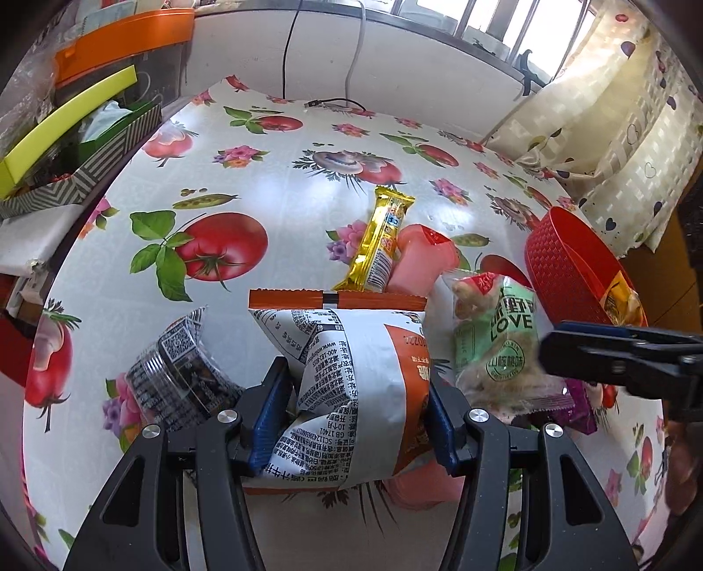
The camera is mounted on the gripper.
Depth to point (219, 432), please. (in centimetres)

6.6

i need the depth for point (451, 407)
(in centimetres)

8.0

What's the camera's distance to point (362, 165)? (in centimetres)

27.7

